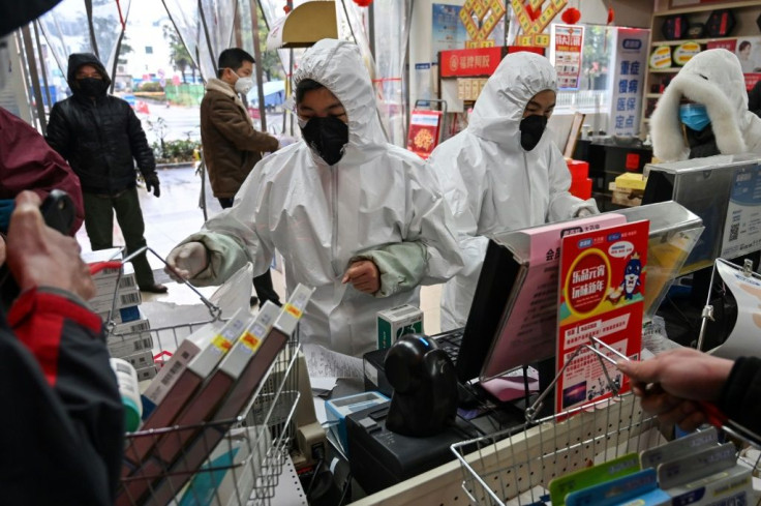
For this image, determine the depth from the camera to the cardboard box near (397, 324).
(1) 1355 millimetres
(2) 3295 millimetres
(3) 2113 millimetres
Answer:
(1)
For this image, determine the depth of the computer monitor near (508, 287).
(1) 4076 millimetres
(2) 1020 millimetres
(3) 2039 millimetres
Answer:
(2)
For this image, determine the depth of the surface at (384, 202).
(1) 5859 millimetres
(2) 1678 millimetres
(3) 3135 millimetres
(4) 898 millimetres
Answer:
(2)
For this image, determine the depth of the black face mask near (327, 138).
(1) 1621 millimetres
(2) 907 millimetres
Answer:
(1)
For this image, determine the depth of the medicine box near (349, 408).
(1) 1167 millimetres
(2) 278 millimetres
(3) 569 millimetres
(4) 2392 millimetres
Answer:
(1)
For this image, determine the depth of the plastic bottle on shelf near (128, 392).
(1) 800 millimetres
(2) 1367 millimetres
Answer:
(1)
